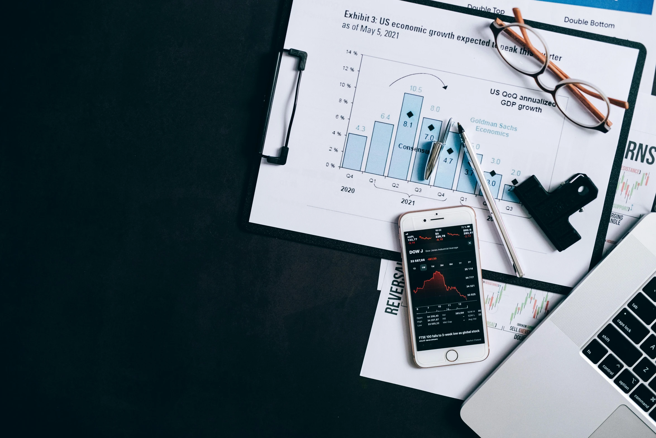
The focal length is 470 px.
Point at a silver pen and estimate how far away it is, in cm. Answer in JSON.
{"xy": [491, 202], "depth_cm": 39.7}
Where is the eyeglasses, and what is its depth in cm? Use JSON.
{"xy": [541, 61], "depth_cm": 39.8}
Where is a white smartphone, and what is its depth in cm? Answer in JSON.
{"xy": [443, 286], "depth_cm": 40.8}
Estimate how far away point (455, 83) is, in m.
0.405
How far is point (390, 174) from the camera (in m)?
0.410
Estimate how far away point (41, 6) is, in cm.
42.9
